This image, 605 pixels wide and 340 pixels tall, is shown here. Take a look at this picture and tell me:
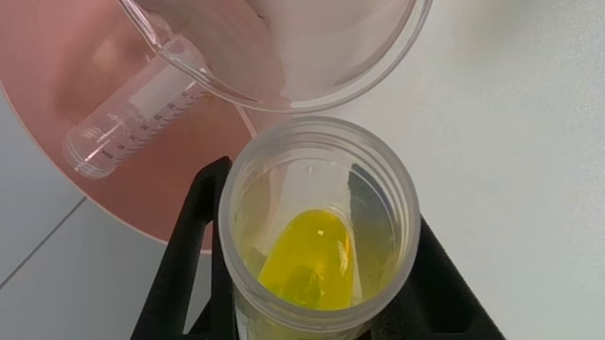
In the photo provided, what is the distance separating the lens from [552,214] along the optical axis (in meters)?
0.256

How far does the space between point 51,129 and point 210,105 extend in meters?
0.088

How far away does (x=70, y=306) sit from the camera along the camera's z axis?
1.490ft

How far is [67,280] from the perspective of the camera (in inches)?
17.34

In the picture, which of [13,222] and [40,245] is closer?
[13,222]

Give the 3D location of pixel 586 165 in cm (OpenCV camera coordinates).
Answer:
(12.0, -0.2, 23.1)

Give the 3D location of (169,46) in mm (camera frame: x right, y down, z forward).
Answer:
(-37, -34, 141)

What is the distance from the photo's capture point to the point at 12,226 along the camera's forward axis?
356 millimetres

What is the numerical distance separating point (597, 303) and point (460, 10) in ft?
0.587

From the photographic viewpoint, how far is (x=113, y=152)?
25.7cm

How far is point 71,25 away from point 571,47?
0.707 ft

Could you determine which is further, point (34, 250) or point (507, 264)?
point (34, 250)

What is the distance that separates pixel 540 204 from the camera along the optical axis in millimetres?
254

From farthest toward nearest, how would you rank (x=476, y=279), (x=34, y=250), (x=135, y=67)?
(x=34, y=250) > (x=476, y=279) > (x=135, y=67)

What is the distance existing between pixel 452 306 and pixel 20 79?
237mm

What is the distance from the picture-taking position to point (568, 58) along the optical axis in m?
0.204

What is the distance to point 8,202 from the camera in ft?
1.136

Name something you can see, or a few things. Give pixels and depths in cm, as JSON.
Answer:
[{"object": "pink bowl", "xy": [51, 62], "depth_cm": 24.9}]
